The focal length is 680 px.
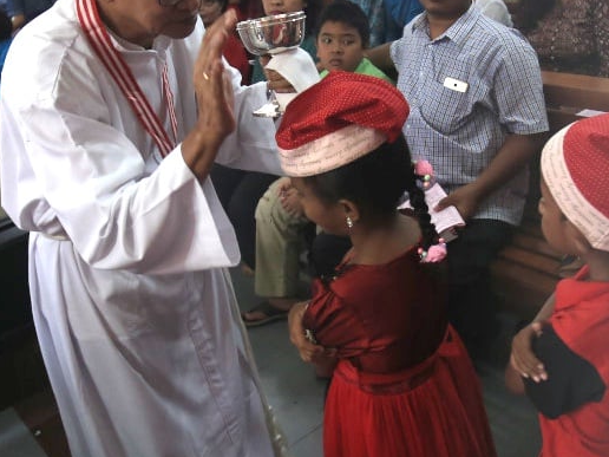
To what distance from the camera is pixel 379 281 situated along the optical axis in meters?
1.07

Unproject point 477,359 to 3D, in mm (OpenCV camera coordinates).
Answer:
(291, 217, 1120)

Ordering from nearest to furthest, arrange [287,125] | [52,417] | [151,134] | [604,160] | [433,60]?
1. [604,160]
2. [287,125]
3. [433,60]
4. [151,134]
5. [52,417]

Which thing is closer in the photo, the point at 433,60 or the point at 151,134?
the point at 433,60

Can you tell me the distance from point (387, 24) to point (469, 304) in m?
2.73

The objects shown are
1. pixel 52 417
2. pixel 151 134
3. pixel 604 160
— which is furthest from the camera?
pixel 52 417

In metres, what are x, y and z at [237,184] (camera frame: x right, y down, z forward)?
(-0.18, -0.13, 2.00)

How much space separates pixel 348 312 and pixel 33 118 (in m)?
0.60

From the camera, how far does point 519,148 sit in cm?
89

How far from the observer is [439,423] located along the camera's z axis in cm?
111

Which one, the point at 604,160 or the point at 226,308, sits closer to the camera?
the point at 604,160

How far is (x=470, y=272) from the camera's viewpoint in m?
1.01

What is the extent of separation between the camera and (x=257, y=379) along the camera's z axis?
1.71 meters

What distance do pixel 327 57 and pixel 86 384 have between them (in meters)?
1.05

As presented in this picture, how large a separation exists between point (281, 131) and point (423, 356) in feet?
1.45

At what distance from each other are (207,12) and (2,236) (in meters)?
1.26

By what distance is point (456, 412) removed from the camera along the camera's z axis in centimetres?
111

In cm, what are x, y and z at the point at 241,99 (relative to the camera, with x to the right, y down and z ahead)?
(-12, -26, 138)

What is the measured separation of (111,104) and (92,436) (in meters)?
0.74

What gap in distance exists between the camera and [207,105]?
0.98 m

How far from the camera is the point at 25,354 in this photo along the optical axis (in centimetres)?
256

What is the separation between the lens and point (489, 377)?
3.60 feet

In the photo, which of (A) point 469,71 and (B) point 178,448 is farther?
(B) point 178,448
